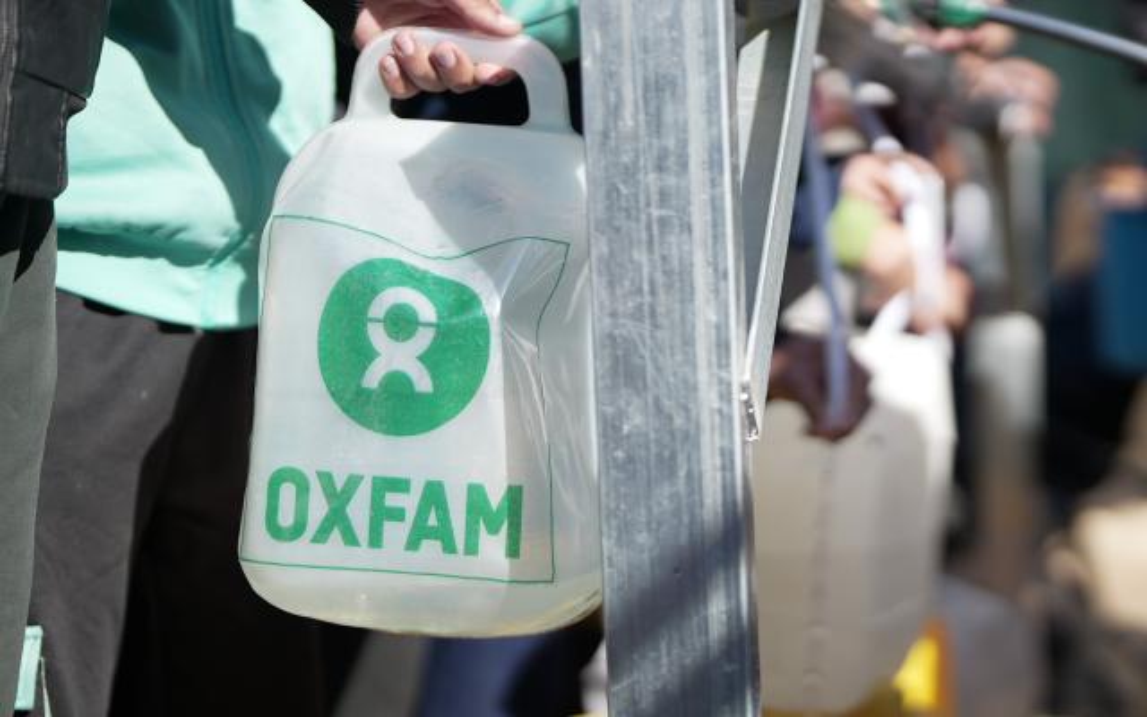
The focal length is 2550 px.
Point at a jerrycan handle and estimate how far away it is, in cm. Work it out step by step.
Pixel: (481, 52)
Edges: (355, 67), (565, 79)
Apparent size = √((565 - 355)² + (79 - 67)²) = 210 px
Actual size ≈ 12.3 cm
Distance from the camera = focal length × actual size / apparent size = 2550 × 12.3 / 210 = 149.4 cm
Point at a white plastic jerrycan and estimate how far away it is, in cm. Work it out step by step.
Pixel: (429, 370)
Edges: (413, 628), (445, 36)
Apparent size = √((445 - 413)² + (628 - 36)²) = 593 px
Actual size ≈ 33.2 cm
Distance from the camera = focal length × actual size / apparent size = 2550 × 33.2 / 593 = 142.8 cm
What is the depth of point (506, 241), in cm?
143.8
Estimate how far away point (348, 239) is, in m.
1.45
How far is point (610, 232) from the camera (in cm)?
125.4
